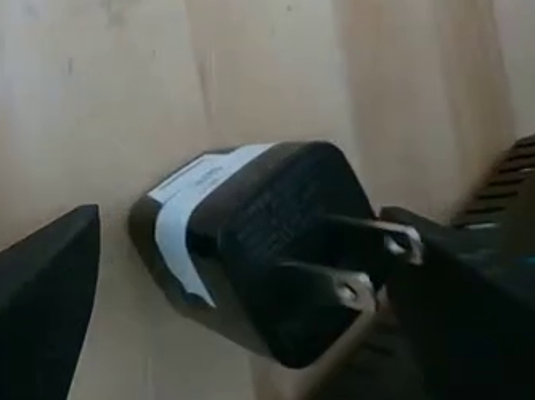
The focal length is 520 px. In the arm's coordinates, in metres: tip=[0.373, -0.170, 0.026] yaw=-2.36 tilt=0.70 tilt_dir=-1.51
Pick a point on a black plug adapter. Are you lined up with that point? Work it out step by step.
Black plug adapter: at (262, 244)
Spot straight below the gripper: (242, 230)
Gap right in the picture ≈ -0.006 m, after correcting for the viewing angle (in raw pixels, the point is right of the landing spot)
Gap up in the picture ≈ -0.003 m
Picture right, in the arm's axes = (cos(yaw), sin(yaw)) = (cos(-2.36), sin(-2.36)) = (-0.710, -0.704)
Picture up, in the arm's axes = (-sin(yaw), cos(yaw)) = (0.704, -0.710)
Move = gap right × picture right + gap up × picture up = -0.006 × (-0.710, -0.704) + (-0.003) × (0.704, -0.710) = (0.002, 0.006) m
New position = tip + move = (0.373, -0.170) + (0.002, 0.006) = (0.375, -0.164) m
Length of the move = √(0.002² + 0.006²) = 0.006 m
Lined up (within 0.02 m)? 0.006 < 0.02, so yes
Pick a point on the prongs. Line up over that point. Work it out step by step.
Prongs: at (392, 243)
Spot straight below the gripper: (242, 230)
Gap right in the picture ≈ 0.014 m
Gap up in the picture ≈ -0.003 m
Picture right, in the arm's axes = (cos(yaw), sin(yaw)) = (cos(-2.36), sin(-2.36)) = (-0.710, -0.704)
Picture up, in the arm's axes = (-sin(yaw), cos(yaw)) = (0.704, -0.710)
Move = gap right × picture right + gap up × picture up = 0.014 × (-0.710, -0.704) + (-0.003) × (0.704, -0.710) = (-0.012, -0.008) m
New position = tip + move = (0.373, -0.170) + (-0.012, -0.008) = (0.361, -0.178) m
Length of the move = √((-0.012)² + (-0.008)²) = 0.014 m
Lined up already (within 0.02 m)? 0.014 < 0.02, so yes
